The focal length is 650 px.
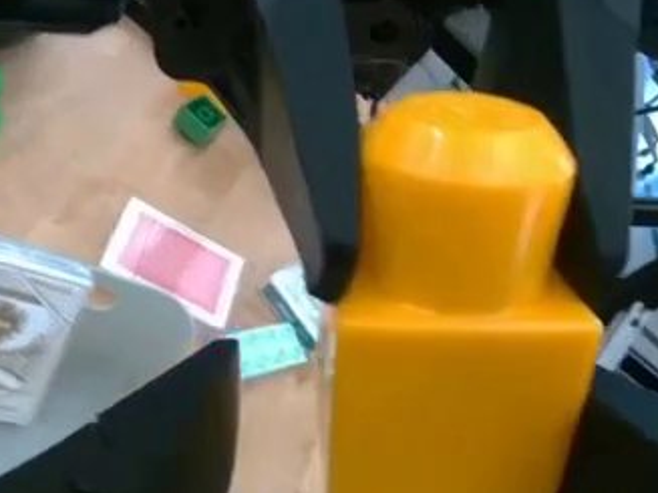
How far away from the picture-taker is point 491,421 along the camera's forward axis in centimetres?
8.1

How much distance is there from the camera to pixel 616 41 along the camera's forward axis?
0.296 feet

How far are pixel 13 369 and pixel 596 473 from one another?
0.30 metres

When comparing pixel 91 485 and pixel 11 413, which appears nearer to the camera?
pixel 91 485

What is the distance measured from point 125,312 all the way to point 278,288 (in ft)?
0.52

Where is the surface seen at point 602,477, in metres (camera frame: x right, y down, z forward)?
(0.033, 0.028, 0.079)

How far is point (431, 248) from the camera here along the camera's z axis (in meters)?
0.07

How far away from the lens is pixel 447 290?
3.02 inches

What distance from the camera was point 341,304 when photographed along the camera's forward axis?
0.259 feet

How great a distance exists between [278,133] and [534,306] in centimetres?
4.0

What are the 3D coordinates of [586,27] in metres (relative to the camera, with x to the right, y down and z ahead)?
(0.036, -0.030, 0.091)

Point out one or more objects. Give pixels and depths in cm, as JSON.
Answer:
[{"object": "yellow brick", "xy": [459, 322], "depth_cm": 7.6}]

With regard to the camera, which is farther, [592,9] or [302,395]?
[302,395]

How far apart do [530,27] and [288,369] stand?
1.267ft

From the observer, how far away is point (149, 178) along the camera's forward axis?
1.594 feet

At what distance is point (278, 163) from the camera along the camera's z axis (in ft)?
0.30

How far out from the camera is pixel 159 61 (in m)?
0.13

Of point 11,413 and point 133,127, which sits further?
point 133,127
